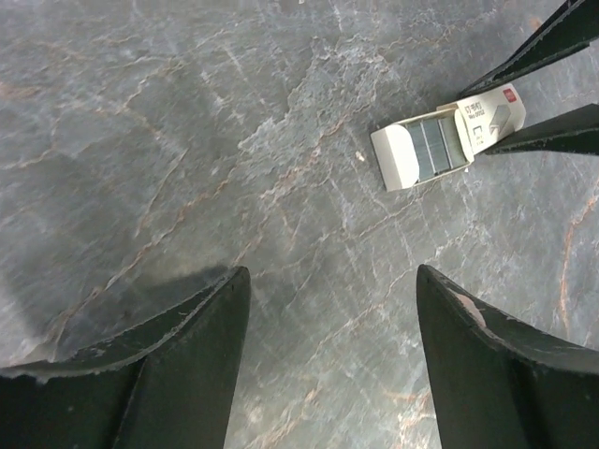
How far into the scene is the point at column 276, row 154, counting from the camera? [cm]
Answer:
16.9 cm
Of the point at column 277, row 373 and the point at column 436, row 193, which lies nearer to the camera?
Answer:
the point at column 277, row 373
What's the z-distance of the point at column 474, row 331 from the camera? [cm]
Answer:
8.4 cm
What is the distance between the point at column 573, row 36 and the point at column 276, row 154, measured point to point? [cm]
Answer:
13.5 cm
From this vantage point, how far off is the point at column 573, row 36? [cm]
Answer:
15.9 cm
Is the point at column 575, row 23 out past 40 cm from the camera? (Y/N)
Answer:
N
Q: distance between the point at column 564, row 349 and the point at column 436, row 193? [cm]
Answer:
15.1 cm
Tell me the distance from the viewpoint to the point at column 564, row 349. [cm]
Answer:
7.2 cm
